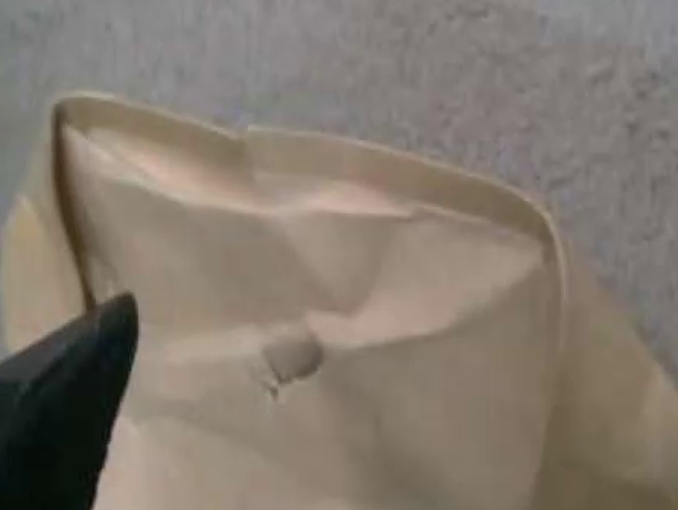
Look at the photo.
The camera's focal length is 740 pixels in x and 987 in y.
The spot at column 281, row 79 vs the spot at column 104, row 360, which is nearer the lens? -> Going with the spot at column 104, row 360.
Say the depth of the spot at column 543, row 17. No need to be exact. -> Looks like 27 centimeters.
what is distance of the spot at column 119, row 498 to the camera
No need to be exact. -> Somewhere near 20 centimeters.
I need to know: is the spot at column 403, row 203 over 30 centimeters from the camera? Return a boolean. -> False
